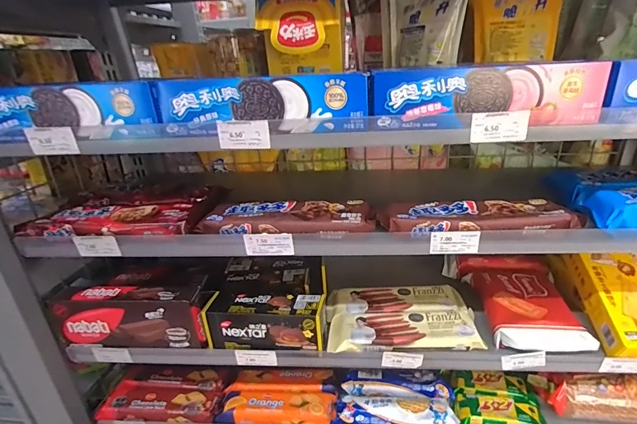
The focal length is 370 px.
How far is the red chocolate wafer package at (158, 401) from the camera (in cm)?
60.6
